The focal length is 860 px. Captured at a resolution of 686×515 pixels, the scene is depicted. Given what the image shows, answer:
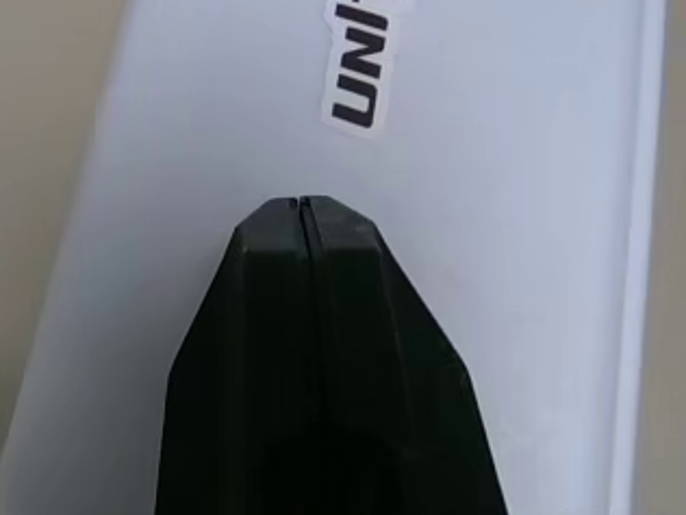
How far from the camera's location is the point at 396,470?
0.073 metres

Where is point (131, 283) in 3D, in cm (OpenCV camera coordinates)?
(-3.1, 0.4, 12.4)

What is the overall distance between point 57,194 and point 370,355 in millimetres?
76

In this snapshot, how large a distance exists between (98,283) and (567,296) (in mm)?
70

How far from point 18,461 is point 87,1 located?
7.8 cm

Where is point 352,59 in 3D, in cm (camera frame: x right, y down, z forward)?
(0.1, -3.2, 13.8)

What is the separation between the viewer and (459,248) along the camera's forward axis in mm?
132

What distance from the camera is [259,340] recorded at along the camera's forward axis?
0.084m

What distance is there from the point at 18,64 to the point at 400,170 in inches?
2.65

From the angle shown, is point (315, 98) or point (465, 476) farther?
point (315, 98)

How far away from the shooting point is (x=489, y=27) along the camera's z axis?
144mm

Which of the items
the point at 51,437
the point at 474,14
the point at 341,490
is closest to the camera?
the point at 341,490

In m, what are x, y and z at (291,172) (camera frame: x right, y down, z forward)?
(-0.008, -0.013, 0.131)

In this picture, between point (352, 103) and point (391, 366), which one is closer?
point (391, 366)

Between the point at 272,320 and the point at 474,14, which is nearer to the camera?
the point at 272,320

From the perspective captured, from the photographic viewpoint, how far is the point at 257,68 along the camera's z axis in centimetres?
13.5

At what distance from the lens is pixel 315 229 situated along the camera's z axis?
0.102 metres

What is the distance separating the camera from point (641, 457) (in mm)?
149

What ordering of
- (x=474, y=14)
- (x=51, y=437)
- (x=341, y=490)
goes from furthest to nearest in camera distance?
1. (x=474, y=14)
2. (x=51, y=437)
3. (x=341, y=490)

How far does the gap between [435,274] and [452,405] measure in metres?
0.050

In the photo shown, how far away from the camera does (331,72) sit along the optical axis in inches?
5.37

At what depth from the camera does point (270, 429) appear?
0.247 ft
